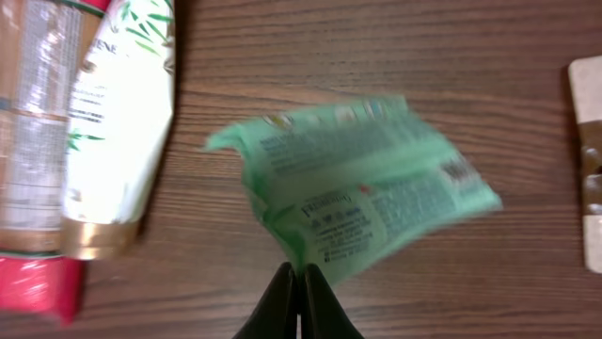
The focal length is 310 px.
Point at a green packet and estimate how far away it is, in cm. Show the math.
Location: (358, 179)
Opposite edges: (257, 216), (438, 133)
Size in pixels = √((438 − 257)² + (216 − 133)²) = 199 px
Physical size ≈ 15.4 cm
Depth = focal length × physical size / size in pixels = 310 × 15.4 / 199 = 24.0 cm
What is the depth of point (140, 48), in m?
0.21
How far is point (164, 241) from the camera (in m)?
0.25
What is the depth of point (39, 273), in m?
0.22
